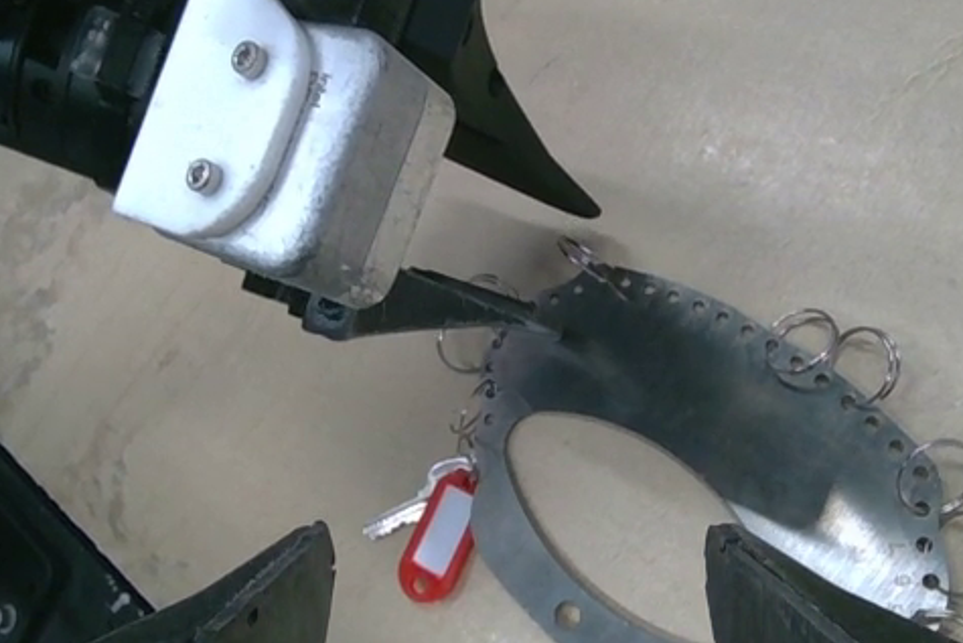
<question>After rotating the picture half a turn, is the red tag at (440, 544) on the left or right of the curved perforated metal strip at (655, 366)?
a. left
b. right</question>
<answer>b.</answer>
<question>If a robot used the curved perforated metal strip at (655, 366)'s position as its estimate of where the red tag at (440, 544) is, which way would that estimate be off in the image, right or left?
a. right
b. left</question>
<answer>a.</answer>
